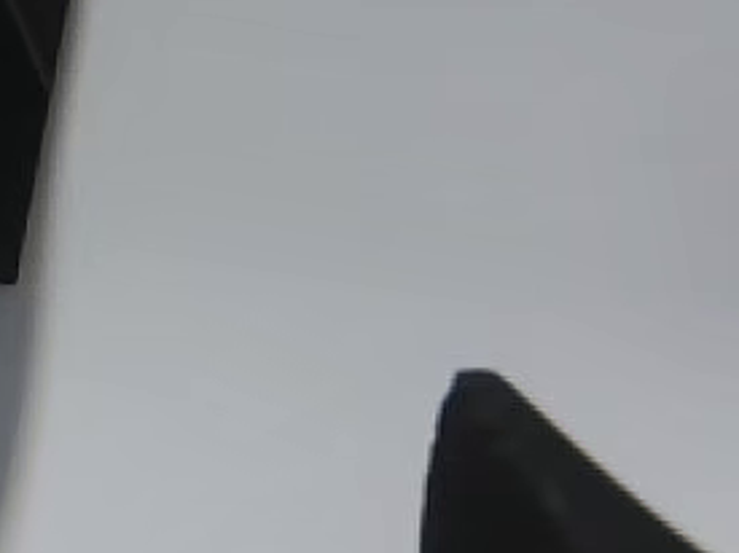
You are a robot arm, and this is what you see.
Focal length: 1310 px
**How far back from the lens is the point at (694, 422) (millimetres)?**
about 411 millimetres

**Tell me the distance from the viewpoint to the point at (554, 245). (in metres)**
about 0.441 metres

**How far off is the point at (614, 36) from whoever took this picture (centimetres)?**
about 50.0 centimetres

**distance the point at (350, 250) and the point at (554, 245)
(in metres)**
about 0.067 metres

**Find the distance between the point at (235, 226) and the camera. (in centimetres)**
about 42.8 centimetres

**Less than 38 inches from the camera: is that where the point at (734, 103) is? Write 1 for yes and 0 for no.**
1

